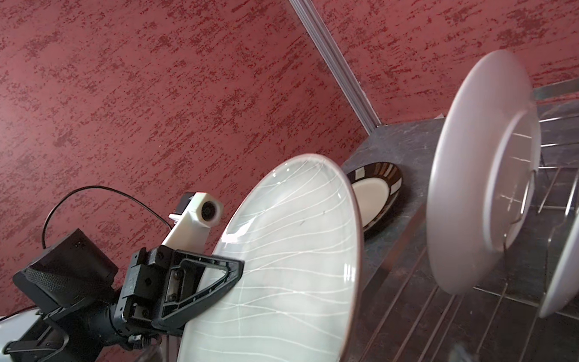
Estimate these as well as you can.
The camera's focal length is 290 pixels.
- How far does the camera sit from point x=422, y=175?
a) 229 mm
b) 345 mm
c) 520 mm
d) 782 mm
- c)
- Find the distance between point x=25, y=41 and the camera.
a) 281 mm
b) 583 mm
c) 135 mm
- b)
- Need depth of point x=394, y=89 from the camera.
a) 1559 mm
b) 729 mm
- b)
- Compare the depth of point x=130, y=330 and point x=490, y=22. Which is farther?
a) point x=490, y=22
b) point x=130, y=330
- a)
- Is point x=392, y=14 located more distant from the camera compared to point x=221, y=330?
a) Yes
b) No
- a)
